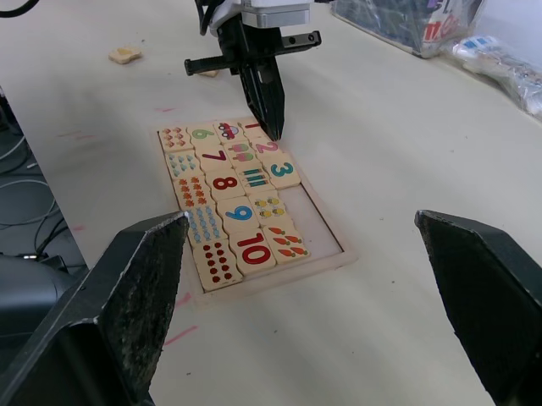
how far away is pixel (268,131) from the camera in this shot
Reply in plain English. From the viewpoint of this photo, pixel (268,131) is 32.1cm away.
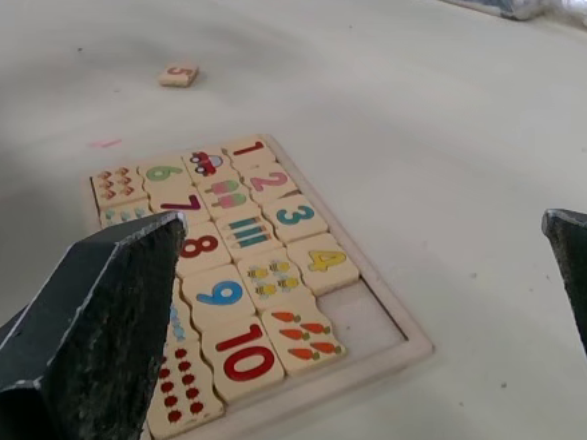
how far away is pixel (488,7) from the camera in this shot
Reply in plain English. From the viewpoint of this photo, pixel (488,7) is 56.6cm away.
